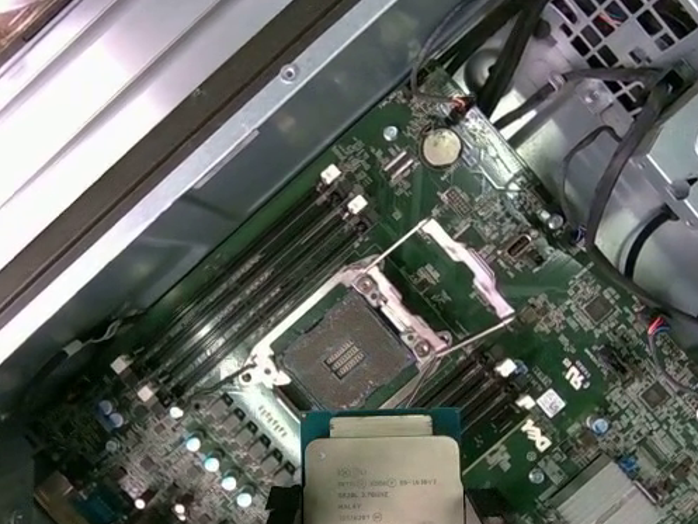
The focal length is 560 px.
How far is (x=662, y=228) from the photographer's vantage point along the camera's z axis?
0.311 metres

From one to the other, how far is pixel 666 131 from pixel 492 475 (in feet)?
0.641

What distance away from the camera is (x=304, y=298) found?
30.1 cm

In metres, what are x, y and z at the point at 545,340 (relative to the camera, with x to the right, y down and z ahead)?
(0.108, 0.043, 0.302)

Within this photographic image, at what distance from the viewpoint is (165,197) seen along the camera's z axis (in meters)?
0.155

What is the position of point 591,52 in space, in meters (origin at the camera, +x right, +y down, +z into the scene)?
(0.128, -0.110, 0.296)

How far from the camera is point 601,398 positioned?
302 mm

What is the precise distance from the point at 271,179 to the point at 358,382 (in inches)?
4.61

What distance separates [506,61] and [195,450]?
10.71 inches

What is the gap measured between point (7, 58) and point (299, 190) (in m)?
0.186

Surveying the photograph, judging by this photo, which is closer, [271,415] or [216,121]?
[216,121]

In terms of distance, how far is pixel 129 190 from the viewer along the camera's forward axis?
153mm

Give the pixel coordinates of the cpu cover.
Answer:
(473,266)

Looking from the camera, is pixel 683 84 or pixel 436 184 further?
pixel 436 184

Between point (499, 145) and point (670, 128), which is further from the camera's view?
point (499, 145)

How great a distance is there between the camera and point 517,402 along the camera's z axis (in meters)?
0.290

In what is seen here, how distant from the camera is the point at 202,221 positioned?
0.796 ft

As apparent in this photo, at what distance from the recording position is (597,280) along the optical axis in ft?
0.991
